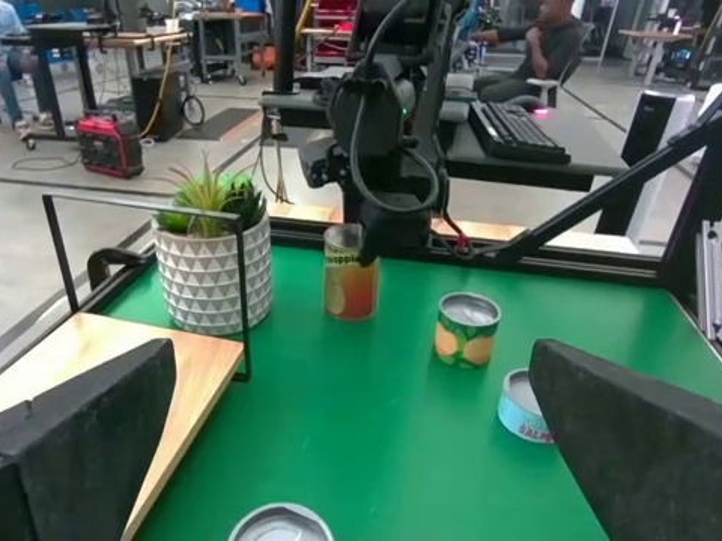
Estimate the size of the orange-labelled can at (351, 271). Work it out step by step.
Real size: about 11.6 cm
Endpoints: (351, 224), (351, 319)
Apparent size = 319 - 224 = 95 px
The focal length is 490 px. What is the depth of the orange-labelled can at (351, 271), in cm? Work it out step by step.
Distance from the camera = focal length * real size / apparent size = 490 * 11.6 / 95 = 59.8 cm
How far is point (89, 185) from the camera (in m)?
3.449
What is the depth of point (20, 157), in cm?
401.0
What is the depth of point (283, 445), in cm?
43.0
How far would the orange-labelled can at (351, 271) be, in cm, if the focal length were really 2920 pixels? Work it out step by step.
Distance from the camera = focal length * real size / apparent size = 2920 * 11.6 / 95 = 356.5 cm
